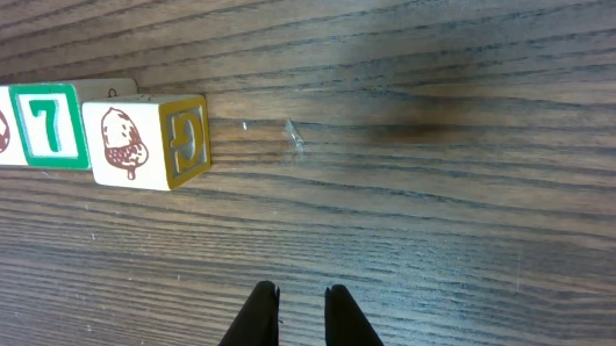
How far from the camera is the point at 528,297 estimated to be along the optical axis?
134mm

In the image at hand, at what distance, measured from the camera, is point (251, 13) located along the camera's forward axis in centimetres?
13.1

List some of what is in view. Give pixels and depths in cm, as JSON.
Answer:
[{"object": "acorn cube", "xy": [131, 142], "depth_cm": 12.4}]

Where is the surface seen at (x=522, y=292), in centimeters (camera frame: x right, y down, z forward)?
(7.7, 4.3, 13.4)

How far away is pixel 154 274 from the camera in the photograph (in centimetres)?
17.9

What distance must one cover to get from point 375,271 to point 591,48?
102 millimetres

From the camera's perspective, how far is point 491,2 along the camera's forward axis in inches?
4.36

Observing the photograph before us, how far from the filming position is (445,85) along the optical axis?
0.121 m

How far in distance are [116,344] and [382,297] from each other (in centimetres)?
14.6

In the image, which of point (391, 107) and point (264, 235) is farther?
point (264, 235)

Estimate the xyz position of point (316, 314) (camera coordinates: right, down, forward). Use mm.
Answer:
(4, 60, 160)

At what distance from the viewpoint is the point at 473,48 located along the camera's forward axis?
4.55 inches

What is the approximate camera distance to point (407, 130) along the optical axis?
12.9 cm

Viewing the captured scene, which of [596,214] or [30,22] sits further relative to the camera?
[30,22]

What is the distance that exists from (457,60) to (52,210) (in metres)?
0.193

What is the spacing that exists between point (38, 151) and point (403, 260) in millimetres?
139

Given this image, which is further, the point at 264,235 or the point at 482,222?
the point at 264,235

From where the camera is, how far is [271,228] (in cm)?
15.4
